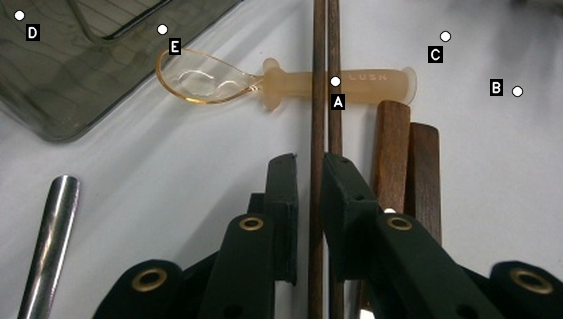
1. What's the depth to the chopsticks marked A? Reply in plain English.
Somewhere near 13.4 centimeters.
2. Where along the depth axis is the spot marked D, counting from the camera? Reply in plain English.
It's 8.3 centimeters away.
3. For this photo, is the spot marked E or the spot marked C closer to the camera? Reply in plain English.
It's the spot marked E.
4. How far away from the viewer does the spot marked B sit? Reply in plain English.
Estimated at 18.6 centimeters.
